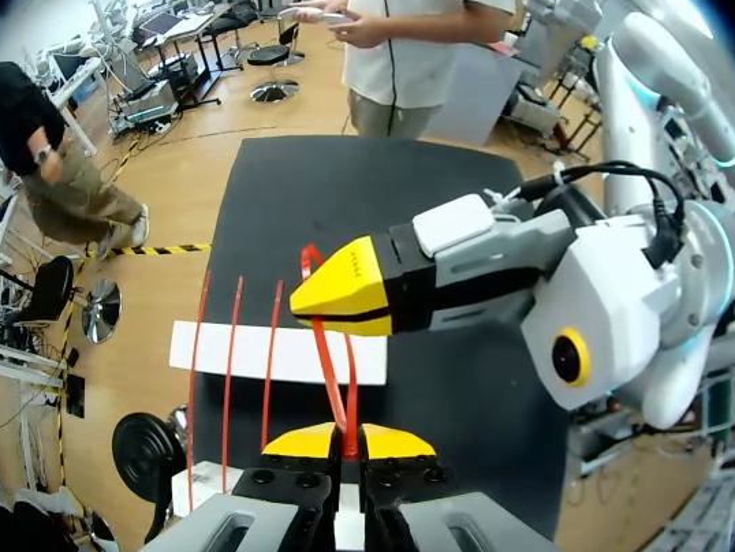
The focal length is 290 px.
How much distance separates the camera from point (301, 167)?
0.57m

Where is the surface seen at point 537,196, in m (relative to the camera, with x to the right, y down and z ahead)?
(0.108, -0.053, 0.157)

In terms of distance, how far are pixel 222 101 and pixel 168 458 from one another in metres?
2.41

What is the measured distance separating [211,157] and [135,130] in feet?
3.73

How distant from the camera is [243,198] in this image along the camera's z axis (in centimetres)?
52.4

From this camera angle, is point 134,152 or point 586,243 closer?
point 586,243

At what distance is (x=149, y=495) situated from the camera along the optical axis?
51.8cm

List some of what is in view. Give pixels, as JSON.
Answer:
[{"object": "red tape", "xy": [331, 361]}]

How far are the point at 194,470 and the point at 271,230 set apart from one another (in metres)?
0.42

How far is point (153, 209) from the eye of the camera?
1.38 m

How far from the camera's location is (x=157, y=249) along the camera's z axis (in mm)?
1290

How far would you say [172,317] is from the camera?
1166mm

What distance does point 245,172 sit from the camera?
55.1 centimetres

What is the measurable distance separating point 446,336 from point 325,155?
441mm

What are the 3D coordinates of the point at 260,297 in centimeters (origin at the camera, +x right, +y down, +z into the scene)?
(-17.6, 3.3, 45.3)

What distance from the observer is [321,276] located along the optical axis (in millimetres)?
130

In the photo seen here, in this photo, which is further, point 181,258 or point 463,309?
point 181,258

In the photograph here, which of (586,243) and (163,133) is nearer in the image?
(586,243)
